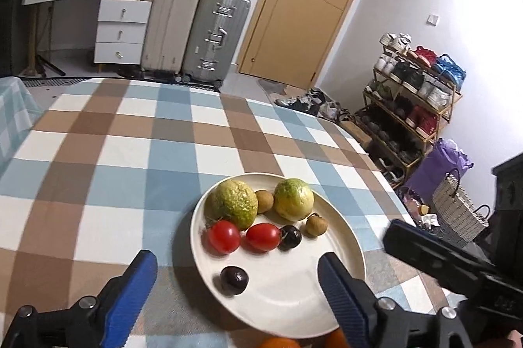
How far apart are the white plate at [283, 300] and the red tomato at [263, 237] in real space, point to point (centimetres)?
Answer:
The white plate at [283, 300] and the red tomato at [263, 237] sit about 7.0 centimetres from each other.
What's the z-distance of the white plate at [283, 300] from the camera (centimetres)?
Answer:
Relative to the camera, the white plate at [283, 300] sits at a depth of 22.3 centimetres.
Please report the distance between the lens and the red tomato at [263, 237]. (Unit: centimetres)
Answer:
The estimated depth of the red tomato at [263, 237] from the camera is 24.5 centimetres.
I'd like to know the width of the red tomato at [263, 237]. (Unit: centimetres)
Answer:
The width of the red tomato at [263, 237] is 3.6 centimetres.
